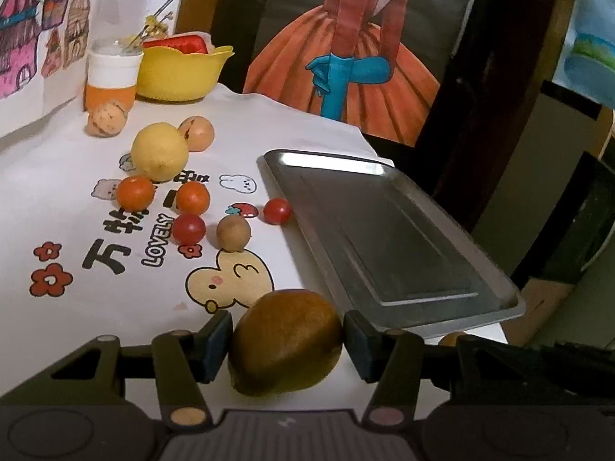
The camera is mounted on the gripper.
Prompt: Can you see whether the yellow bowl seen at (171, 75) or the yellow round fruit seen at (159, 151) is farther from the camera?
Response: Looking at the yellow bowl seen at (171, 75) and the yellow round fruit seen at (159, 151), the one further back is the yellow bowl.

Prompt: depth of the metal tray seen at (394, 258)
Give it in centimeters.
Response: In this image, the depth of the metal tray seen at (394, 258) is roughly 30 cm.

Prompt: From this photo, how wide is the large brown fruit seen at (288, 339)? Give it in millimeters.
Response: The large brown fruit seen at (288, 339) has a width of 43 mm.

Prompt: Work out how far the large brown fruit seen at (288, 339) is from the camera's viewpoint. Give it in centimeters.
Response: From where the picture was taken, the large brown fruit seen at (288, 339) is about 11 cm away.

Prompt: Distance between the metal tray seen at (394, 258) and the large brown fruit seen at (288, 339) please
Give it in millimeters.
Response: The large brown fruit seen at (288, 339) lies at a distance from the metal tray seen at (394, 258) of about 213 mm.

